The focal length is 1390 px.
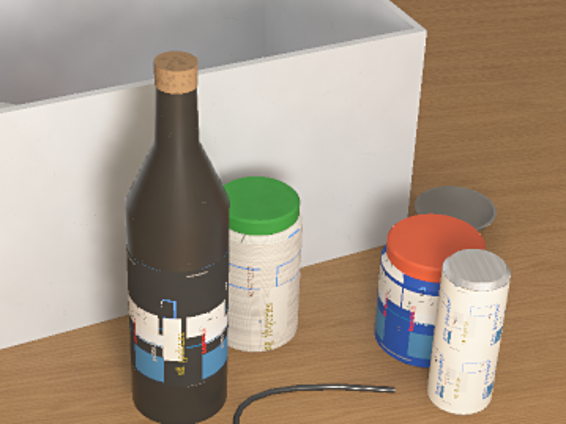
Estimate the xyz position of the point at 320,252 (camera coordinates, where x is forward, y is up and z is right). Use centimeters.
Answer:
(128.2, -3.8, 3.5)

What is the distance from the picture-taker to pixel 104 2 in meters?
1.385

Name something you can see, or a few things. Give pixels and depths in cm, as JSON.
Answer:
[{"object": "jar", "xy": [417, 282], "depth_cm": 111.8}, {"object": "bowl", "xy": [458, 205], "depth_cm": 136.7}, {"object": "can", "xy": [467, 331], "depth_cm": 106.5}]

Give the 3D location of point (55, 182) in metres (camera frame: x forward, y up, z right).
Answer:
(1.110, 0.023, -0.177)

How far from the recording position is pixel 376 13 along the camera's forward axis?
49.66 inches

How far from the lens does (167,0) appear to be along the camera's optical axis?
1416 mm

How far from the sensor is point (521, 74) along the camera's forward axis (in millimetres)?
1611

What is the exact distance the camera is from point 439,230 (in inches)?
45.33

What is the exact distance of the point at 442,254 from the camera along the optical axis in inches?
44.22

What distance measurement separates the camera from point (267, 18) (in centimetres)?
147.6

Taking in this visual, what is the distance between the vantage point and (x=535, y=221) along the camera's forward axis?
1357 millimetres
